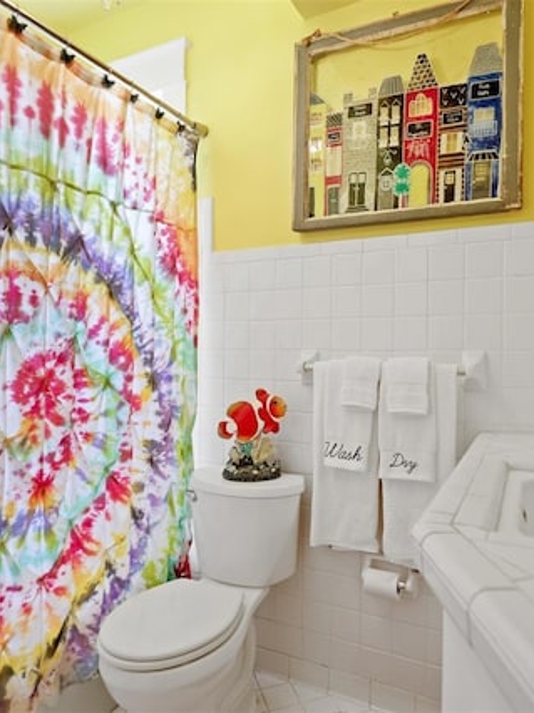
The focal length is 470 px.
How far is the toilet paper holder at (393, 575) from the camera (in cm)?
143.7
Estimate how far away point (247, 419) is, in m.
1.592
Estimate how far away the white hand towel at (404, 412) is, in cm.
140.2
